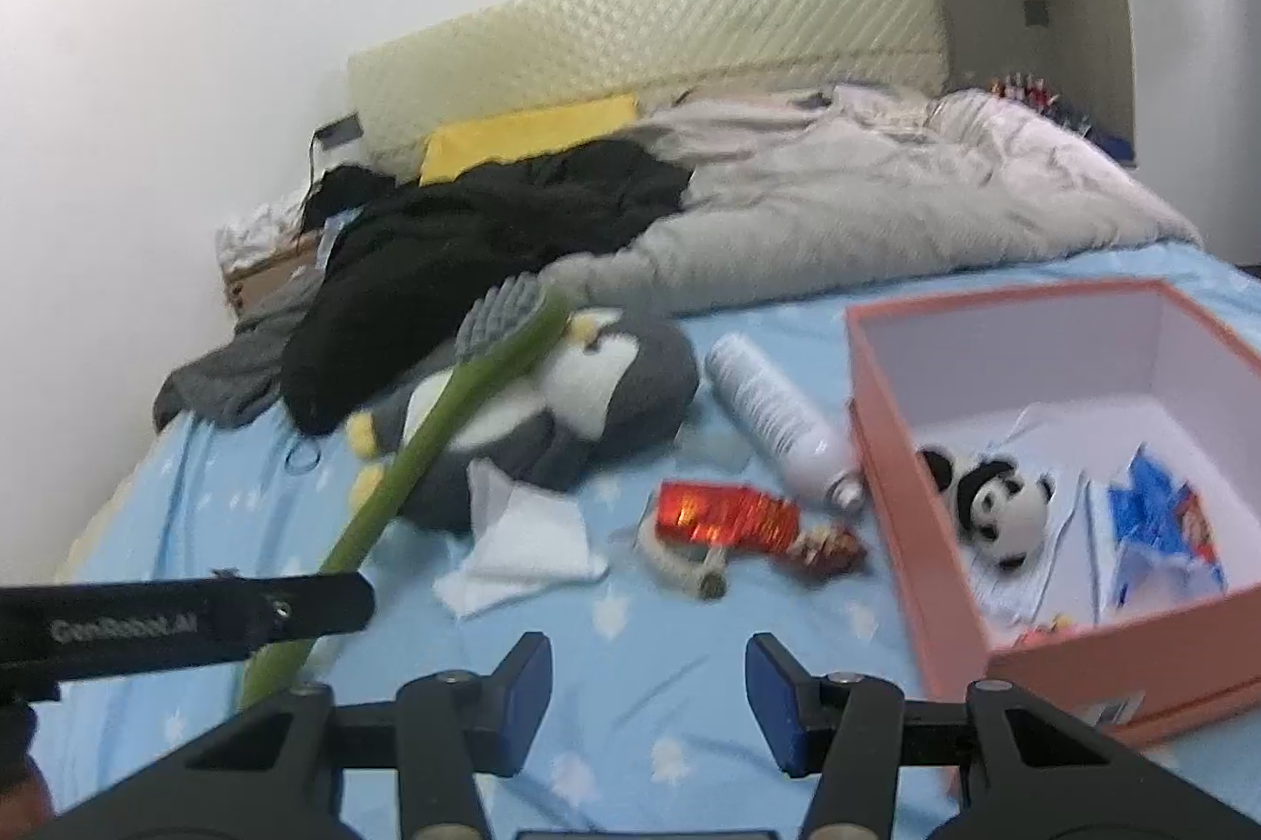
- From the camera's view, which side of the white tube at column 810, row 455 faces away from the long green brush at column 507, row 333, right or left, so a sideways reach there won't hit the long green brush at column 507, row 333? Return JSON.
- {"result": "right"}
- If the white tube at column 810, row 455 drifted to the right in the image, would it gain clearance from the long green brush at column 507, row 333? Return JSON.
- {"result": "yes"}
